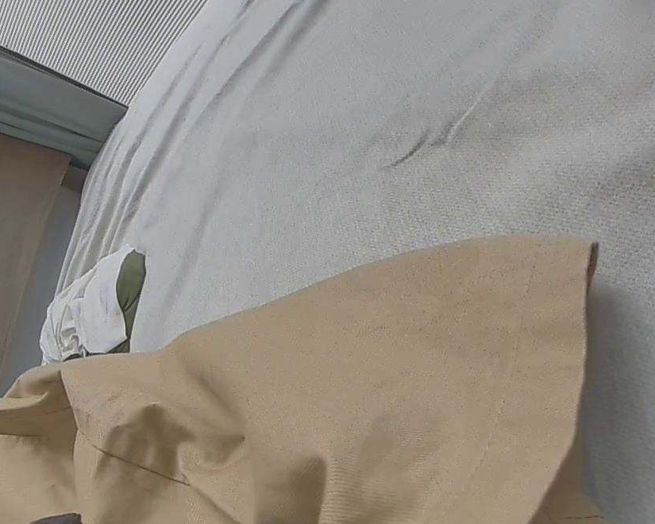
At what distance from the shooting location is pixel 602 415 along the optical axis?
0.116m

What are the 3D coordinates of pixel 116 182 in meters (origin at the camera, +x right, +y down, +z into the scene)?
(-0.435, -0.177, 0.789)

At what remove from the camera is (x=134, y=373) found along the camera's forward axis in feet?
0.558

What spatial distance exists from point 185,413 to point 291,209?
0.177 m

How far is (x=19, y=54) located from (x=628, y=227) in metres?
1.555

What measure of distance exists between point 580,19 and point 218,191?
0.326 m

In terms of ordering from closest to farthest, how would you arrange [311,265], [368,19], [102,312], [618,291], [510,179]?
1. [618,291]
2. [510,179]
3. [311,265]
4. [368,19]
5. [102,312]

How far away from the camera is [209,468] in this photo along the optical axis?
0.138m

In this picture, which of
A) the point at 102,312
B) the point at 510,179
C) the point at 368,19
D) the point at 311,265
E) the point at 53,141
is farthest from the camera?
the point at 53,141

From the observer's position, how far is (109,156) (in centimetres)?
105.6

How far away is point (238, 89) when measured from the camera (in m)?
0.454

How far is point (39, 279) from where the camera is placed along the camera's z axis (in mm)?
1017

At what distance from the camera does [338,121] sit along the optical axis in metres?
0.288

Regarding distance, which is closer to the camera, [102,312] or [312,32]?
[312,32]

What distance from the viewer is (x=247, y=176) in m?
0.363

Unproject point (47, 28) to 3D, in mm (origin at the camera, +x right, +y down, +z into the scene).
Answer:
(-828, -750, 1013)

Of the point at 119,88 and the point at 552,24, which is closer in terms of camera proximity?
the point at 552,24

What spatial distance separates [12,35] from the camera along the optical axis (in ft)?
3.250

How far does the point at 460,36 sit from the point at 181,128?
461 mm

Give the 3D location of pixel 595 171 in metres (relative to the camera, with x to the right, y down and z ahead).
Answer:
(0.104, -0.037, 0.147)

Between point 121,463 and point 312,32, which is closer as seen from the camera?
point 121,463

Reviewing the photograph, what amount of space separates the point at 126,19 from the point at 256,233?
3.785ft

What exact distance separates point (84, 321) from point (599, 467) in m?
0.588
